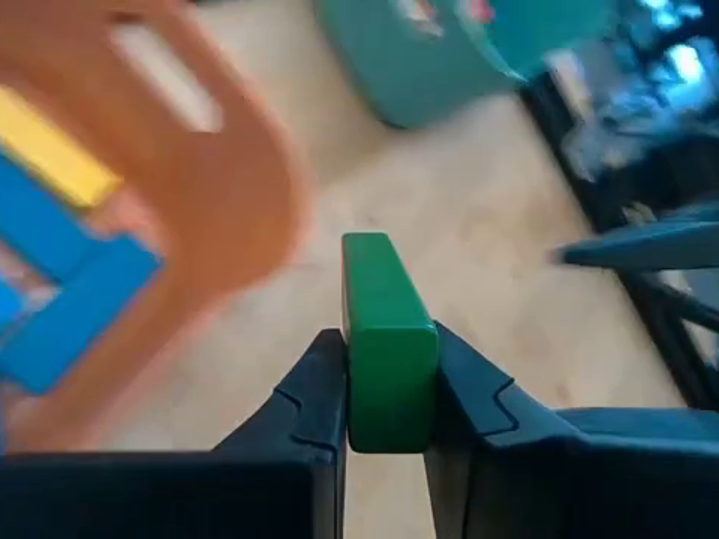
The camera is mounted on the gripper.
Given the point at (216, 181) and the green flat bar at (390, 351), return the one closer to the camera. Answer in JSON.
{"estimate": "green flat bar at (390, 351)"}
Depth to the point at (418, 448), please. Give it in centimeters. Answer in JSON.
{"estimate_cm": 8.5}
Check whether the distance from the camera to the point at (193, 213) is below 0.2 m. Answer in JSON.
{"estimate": false}
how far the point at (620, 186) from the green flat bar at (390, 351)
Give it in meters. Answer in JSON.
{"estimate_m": 0.610}
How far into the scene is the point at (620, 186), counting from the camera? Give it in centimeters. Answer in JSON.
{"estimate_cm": 59.8}
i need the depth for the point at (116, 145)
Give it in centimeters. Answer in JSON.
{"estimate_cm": 25.4}
